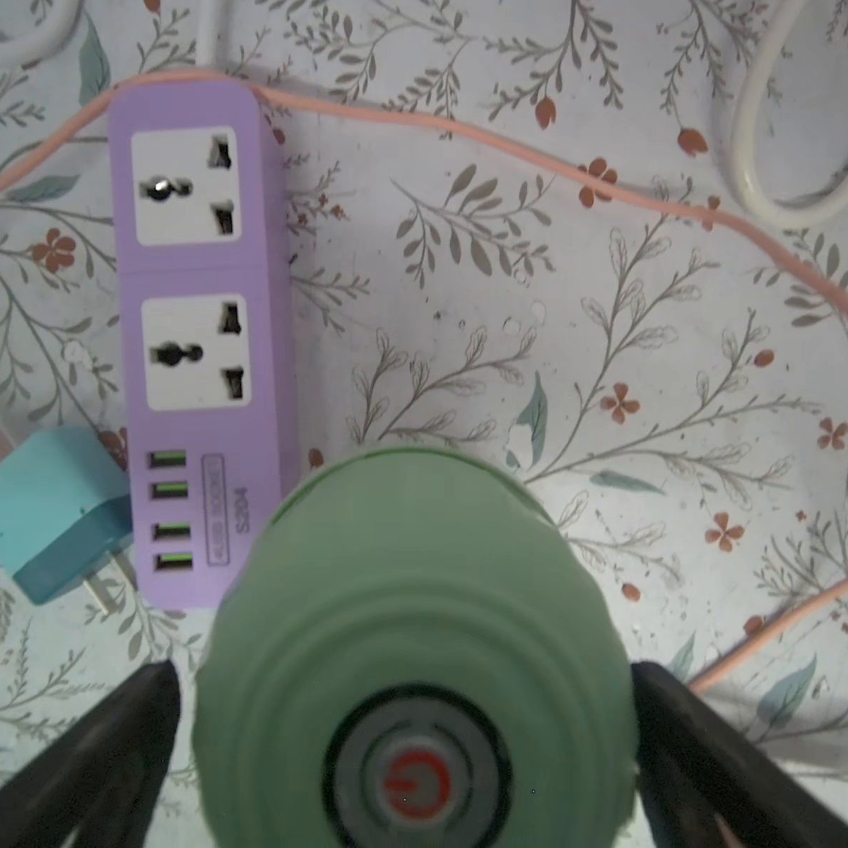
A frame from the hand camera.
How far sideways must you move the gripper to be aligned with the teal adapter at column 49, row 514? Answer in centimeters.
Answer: 11.9 to the left
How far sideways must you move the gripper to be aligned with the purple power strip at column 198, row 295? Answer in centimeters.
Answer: 6.6 to the left
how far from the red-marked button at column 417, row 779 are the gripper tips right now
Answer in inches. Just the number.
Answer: 1.1
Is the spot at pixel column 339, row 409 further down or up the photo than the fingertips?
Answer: up
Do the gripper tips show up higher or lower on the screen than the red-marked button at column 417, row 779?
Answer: higher
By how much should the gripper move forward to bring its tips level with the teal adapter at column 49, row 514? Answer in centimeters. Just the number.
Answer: 6.5
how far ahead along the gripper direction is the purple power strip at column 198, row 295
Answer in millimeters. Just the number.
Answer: 87
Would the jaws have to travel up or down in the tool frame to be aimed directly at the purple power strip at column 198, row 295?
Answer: up
